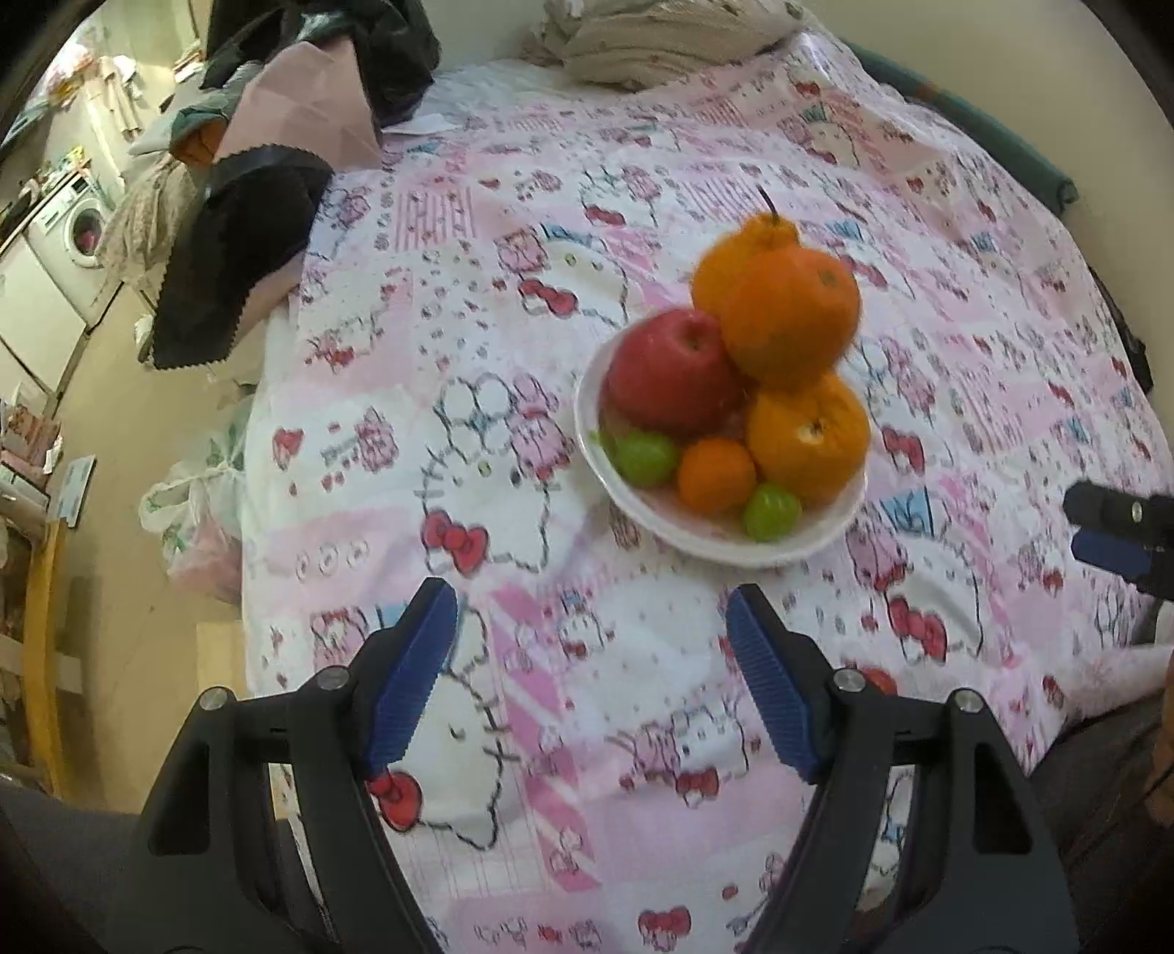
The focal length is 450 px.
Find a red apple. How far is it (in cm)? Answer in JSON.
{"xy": [674, 379], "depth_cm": 24.0}
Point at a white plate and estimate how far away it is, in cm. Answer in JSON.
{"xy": [719, 541], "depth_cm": 24.0}
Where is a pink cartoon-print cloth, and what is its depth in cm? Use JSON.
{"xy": [588, 787], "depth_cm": 18.0}
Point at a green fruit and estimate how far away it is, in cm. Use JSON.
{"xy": [772, 511], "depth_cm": 22.9}
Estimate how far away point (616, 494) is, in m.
0.239
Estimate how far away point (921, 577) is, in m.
0.238
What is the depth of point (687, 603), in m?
0.234
